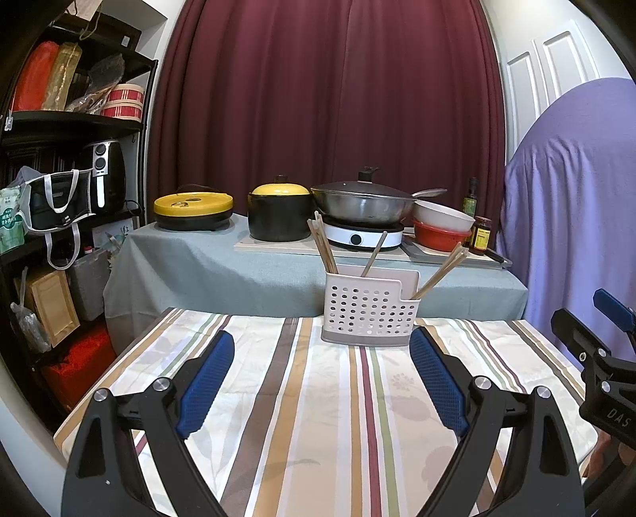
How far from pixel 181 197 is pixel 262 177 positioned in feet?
1.337

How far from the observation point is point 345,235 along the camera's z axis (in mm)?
659

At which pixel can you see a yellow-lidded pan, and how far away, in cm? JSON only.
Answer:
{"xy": [194, 211], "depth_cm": 66.3}

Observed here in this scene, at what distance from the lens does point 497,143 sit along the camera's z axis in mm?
752

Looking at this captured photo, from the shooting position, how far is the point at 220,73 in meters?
0.841

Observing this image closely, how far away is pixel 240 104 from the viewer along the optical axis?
35.47 inches

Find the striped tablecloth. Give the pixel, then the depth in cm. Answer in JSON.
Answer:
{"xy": [318, 418], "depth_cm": 29.5}

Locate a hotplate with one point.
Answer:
[376, 238]

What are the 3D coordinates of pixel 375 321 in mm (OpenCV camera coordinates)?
(104, 104, 450)

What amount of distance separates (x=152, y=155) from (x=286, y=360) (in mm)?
1153

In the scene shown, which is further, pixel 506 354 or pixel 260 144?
pixel 260 144

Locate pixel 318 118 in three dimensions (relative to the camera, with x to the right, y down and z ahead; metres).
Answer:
(-0.009, -0.681, 0.964)

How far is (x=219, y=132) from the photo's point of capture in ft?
3.138

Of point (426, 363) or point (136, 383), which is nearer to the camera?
point (426, 363)

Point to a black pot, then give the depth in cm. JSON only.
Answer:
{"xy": [280, 213], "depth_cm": 70.0}

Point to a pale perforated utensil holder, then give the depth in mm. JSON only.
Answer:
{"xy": [371, 310], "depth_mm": 442}

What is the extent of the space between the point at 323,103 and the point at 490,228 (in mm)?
875

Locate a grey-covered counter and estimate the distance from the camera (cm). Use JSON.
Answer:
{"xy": [247, 263], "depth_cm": 63.3}

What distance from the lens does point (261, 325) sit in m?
0.513

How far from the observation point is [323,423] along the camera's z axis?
28.6 centimetres

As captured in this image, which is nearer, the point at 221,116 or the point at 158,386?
the point at 158,386

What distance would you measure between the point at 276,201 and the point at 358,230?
0.821 ft

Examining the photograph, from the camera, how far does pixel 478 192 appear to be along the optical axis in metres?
0.865
